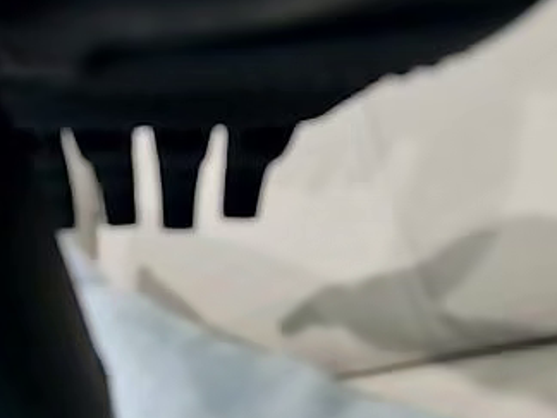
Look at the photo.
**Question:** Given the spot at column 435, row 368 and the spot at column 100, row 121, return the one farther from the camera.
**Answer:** the spot at column 435, row 368

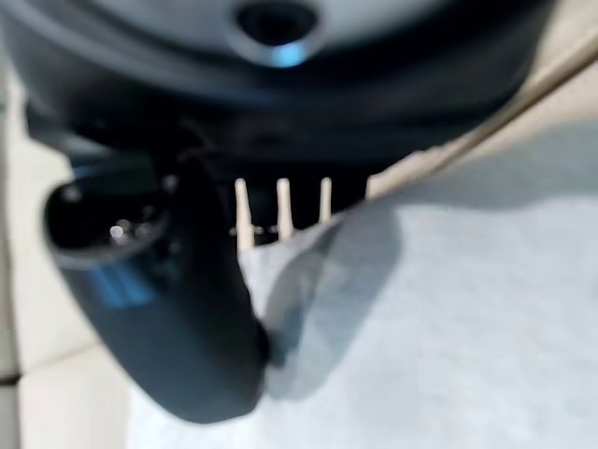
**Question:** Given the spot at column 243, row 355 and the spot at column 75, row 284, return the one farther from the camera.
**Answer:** the spot at column 243, row 355

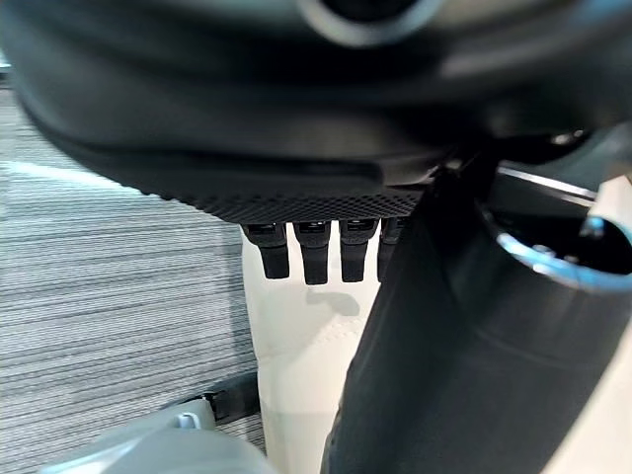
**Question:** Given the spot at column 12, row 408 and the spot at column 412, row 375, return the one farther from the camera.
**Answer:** the spot at column 12, row 408

